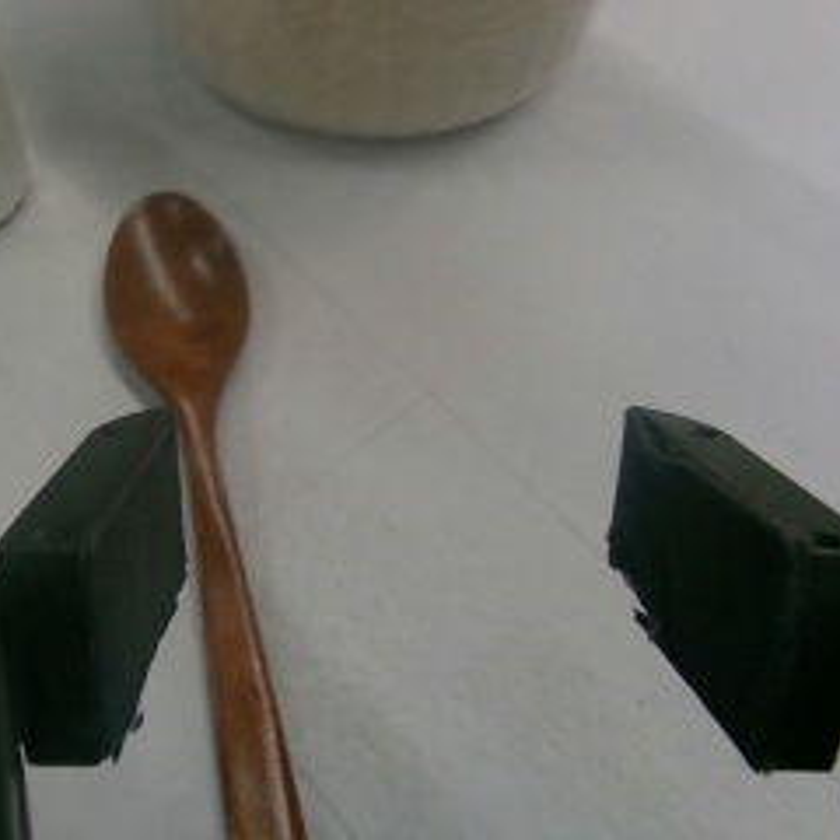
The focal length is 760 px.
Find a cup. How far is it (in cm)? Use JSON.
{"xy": [362, 68], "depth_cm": 22.9}
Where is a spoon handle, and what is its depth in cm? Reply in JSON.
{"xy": [257, 778], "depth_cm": 16.7}
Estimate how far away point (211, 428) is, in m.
0.207
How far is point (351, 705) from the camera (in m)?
0.178
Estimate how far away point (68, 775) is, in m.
0.168
